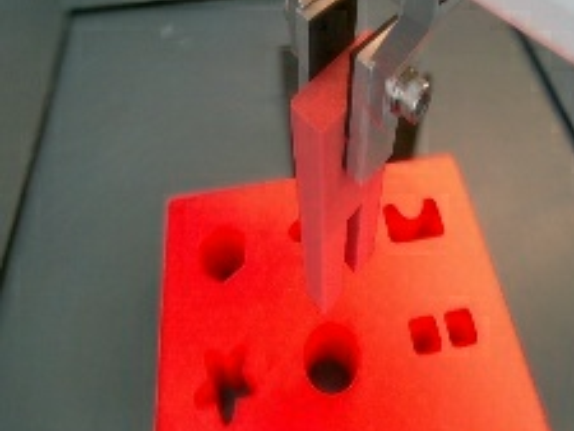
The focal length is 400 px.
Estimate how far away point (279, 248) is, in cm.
28.4
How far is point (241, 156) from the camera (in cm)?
38.7
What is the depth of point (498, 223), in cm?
35.6
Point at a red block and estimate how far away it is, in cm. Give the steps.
Position in the image: (432, 419)
Opposite edges: (161, 349), (519, 349)
Apparent size = 519 - 161 = 358 px
Physical size ~ 22.6 cm
Depth = focal length * physical size / apparent size = 400 * 22.6 / 358 = 25.3 cm
